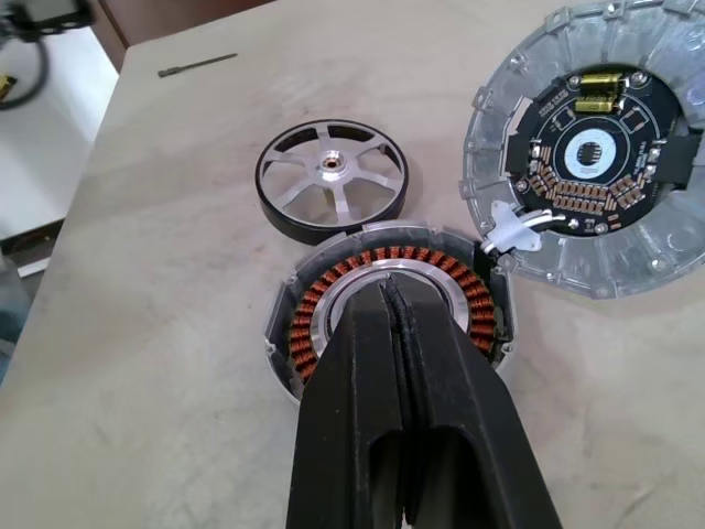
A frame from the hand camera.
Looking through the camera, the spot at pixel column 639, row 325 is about 15.7 centimetres away.
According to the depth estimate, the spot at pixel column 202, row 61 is 49.5 centimetres from the camera.
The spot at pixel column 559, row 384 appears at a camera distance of 15.1 centimetres.
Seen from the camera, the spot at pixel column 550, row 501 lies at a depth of 5.2 centimetres.
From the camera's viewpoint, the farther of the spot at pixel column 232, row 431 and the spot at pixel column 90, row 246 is the spot at pixel column 90, row 246.
